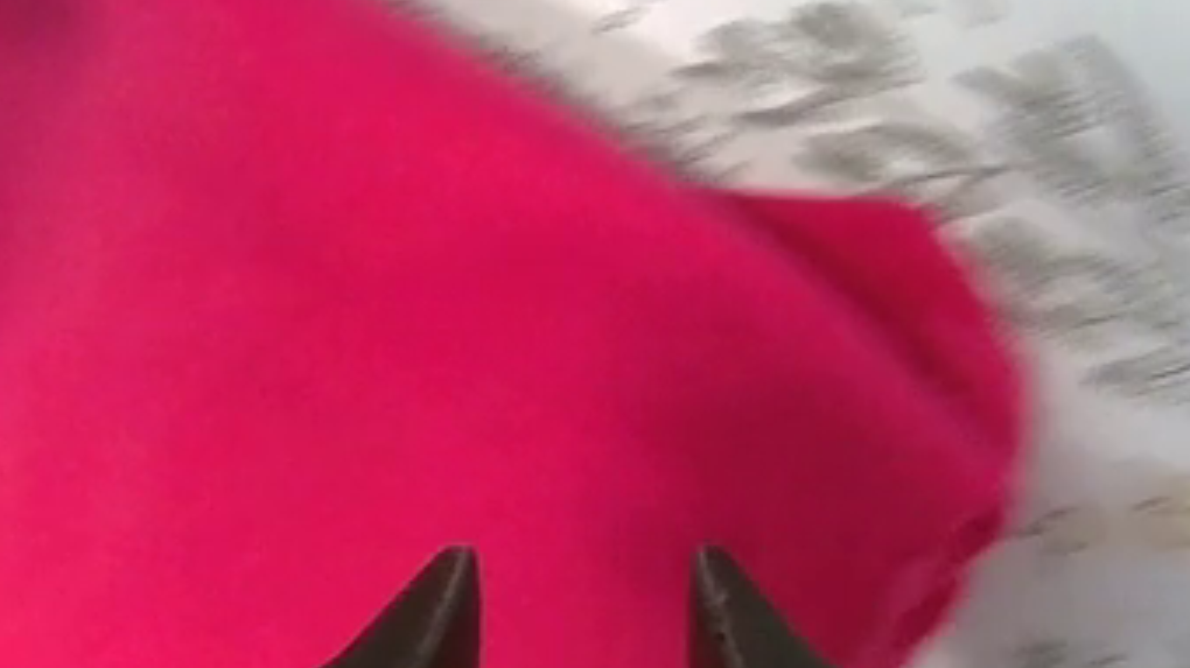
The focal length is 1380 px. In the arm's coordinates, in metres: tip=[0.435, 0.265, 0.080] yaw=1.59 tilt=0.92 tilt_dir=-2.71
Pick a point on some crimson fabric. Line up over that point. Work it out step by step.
Crimson fabric: at (222, 299)
Going straight down, the gripper lands at: (745, 522)
Offset right in the picture ~ -0.087 m
Offset up in the picture ~ 0.032 m
Picture right, in the arm's axes = (cos(yaw), sin(yaw)) = (cos(1.59), sin(1.59)) = (-0.019, 1.000)
Picture up, in the arm's axes = (-sin(yaw), cos(yaw)) = (-1.000, -0.019)
Move = offset right * picture right + offset up * picture up = -0.087 * (-0.019, 1.000) + 0.032 * (-1.000, -0.019) = (-0.030, -0.088) m
Target = tip + move = (0.435, 0.265) + (-0.030, -0.088) = (0.405, 0.177) m
Length of the move = sqrt((-0.030)**2 + (-0.088)**2) = 0.093 m
Lined up to begin with (within 0.02 m)? 0.093 >= 0.02, so no
